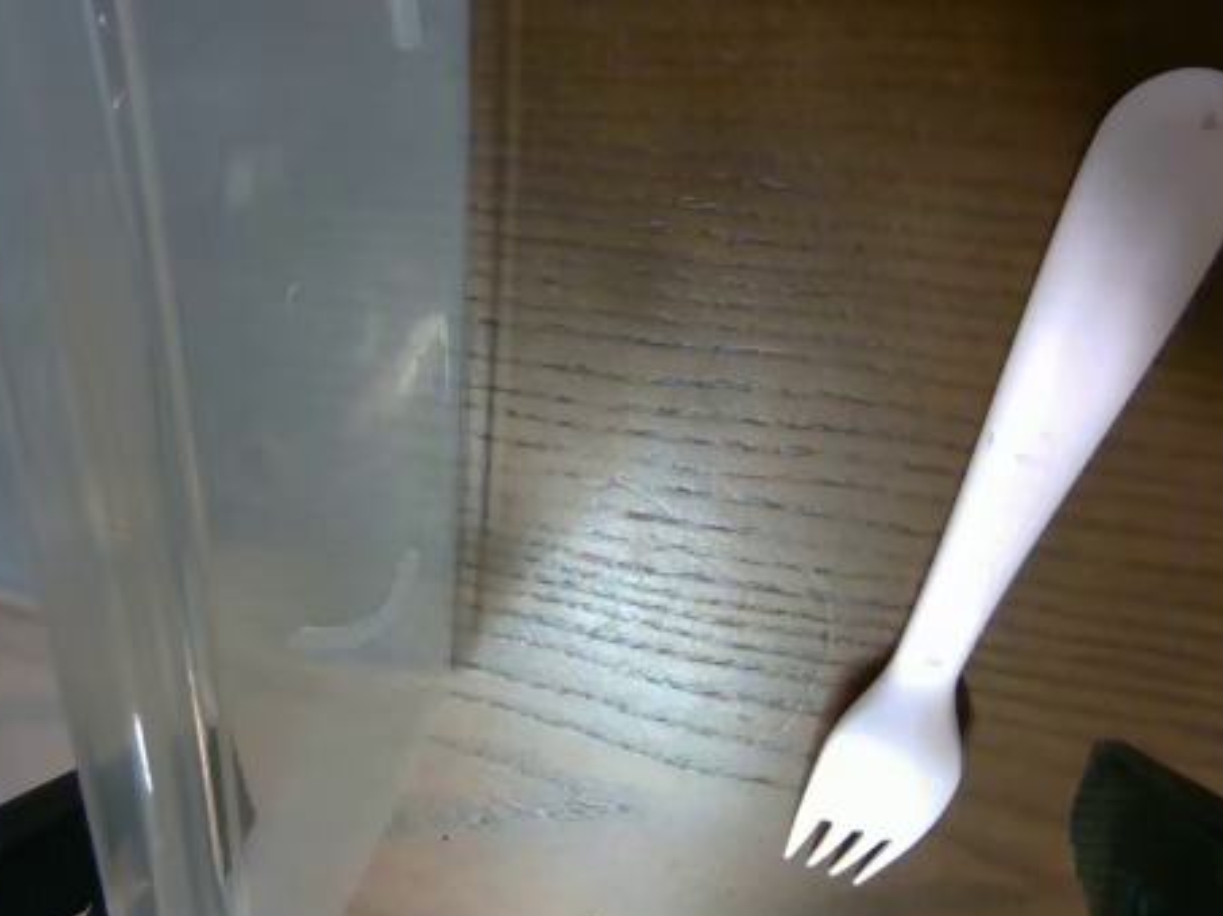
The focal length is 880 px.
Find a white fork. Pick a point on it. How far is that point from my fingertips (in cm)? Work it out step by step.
Where the fingertips would meet: pixel (640, 804), depth: about 9.5 cm
White fork: pixel (1170, 171), depth: about 11.6 cm
Forward = object depth - fingertip depth = 11.6 - 9.5 = 2.1 cm
Right of the fingertips: about 7.1 cm
Down from the fingertips: about -7.6 cm
Straight-line distance = sqrt(forward^2 + right^2 + down^2) = sqrt(2.1^2 + 7.1^2 + (-7.6)^2) = 10.6 cm
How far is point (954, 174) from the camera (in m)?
0.127
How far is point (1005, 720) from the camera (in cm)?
16.3
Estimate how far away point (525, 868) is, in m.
0.203
